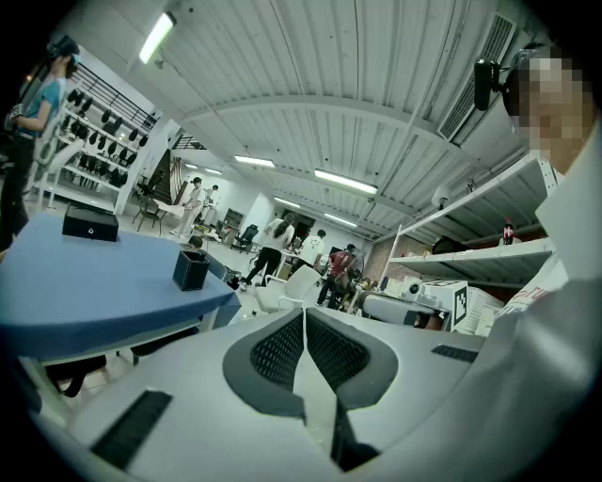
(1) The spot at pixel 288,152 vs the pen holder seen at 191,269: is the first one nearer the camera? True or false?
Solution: false
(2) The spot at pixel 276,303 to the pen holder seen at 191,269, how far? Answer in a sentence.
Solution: The pen holder seen at 191,269 lies at a distance from the spot at pixel 276,303 of about 4.1 feet.
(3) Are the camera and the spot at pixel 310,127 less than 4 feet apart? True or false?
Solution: false
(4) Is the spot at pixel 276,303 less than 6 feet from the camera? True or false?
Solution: true
